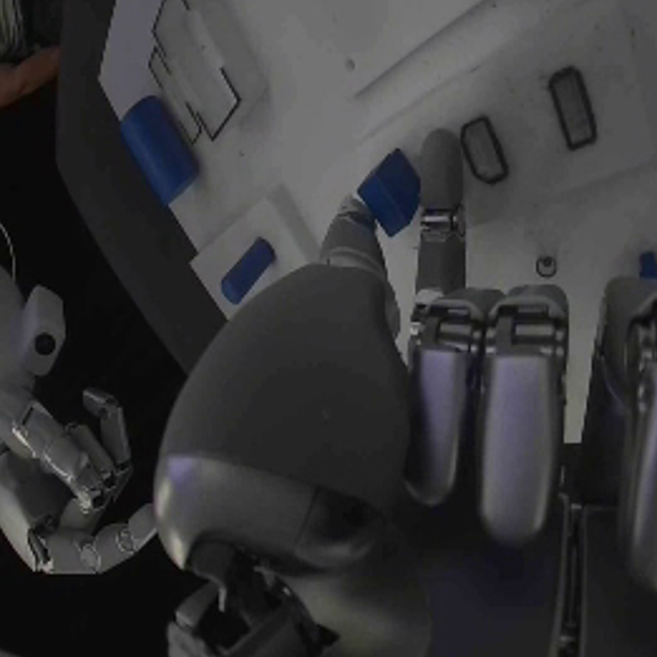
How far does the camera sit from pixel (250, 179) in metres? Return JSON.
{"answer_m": 0.196}
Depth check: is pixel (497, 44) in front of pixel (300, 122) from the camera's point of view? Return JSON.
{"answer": true}
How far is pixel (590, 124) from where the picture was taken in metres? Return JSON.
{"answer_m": 0.079}
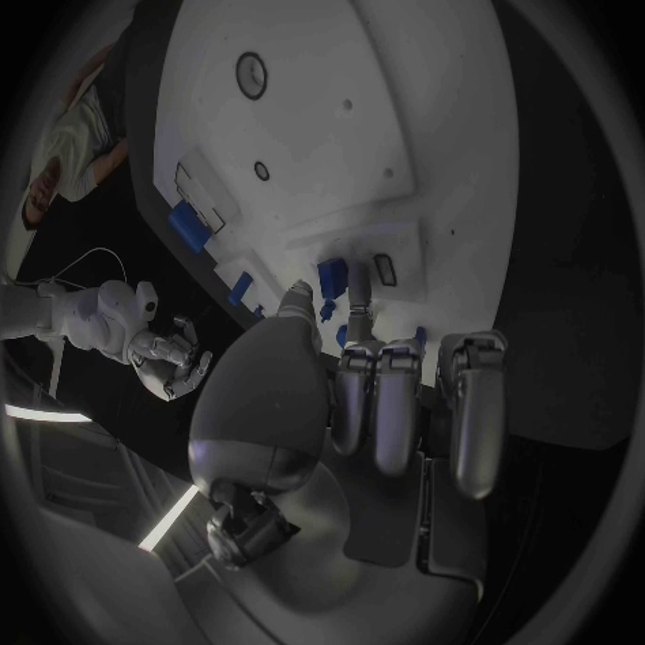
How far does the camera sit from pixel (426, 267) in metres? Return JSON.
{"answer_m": 0.100}
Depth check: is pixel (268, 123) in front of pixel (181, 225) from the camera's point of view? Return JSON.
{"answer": true}
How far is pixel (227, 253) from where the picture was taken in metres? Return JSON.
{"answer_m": 0.232}
